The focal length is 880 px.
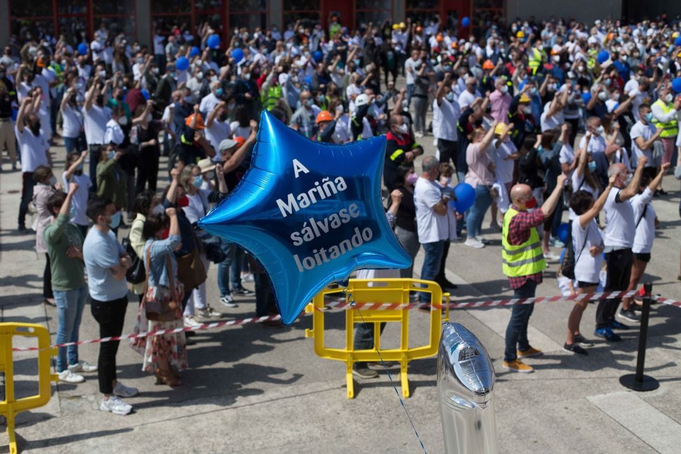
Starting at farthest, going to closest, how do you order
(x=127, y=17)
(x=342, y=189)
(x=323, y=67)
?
(x=127, y=17) > (x=323, y=67) > (x=342, y=189)

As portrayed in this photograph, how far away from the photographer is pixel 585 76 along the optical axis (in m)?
19.5

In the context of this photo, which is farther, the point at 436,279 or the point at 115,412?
the point at 436,279

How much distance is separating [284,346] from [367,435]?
192 centimetres

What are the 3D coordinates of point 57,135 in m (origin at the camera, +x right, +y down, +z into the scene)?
(-6.34, -2.04, 19.80)

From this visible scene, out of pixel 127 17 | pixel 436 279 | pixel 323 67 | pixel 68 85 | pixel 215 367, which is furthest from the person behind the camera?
pixel 127 17

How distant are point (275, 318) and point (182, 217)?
1.32m

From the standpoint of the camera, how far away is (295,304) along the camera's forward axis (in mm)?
5012

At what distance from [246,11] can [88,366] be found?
86.2 feet

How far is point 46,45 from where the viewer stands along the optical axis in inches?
963

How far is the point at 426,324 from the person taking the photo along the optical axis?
352 inches

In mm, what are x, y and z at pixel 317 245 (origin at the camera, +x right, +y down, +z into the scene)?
(-130, 105, 5008)

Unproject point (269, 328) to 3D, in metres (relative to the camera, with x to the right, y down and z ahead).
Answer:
(-0.71, 1.02, 8.90)

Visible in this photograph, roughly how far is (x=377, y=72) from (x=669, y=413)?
61.8 feet

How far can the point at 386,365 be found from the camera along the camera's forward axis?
795 cm

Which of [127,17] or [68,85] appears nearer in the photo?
[68,85]

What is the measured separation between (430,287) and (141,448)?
2741 mm

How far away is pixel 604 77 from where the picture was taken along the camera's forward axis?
60.7ft

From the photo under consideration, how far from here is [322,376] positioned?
25.7 feet

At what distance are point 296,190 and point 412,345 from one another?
3828mm

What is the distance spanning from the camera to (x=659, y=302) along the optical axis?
9125 millimetres

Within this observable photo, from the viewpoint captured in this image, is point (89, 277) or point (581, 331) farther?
point (581, 331)

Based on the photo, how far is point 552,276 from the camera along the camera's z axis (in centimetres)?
1052
